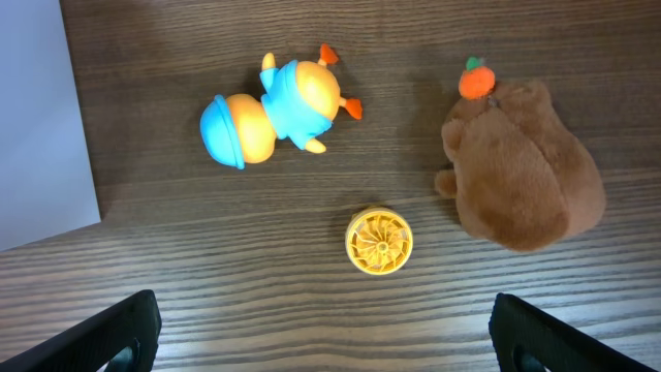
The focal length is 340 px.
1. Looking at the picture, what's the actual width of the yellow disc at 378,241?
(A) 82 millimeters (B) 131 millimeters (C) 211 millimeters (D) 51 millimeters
(D)
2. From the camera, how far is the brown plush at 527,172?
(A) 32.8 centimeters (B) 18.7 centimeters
(B)
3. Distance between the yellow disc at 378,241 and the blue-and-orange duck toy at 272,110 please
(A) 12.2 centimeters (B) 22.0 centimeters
(A)
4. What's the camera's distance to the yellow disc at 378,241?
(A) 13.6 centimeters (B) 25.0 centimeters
(B)
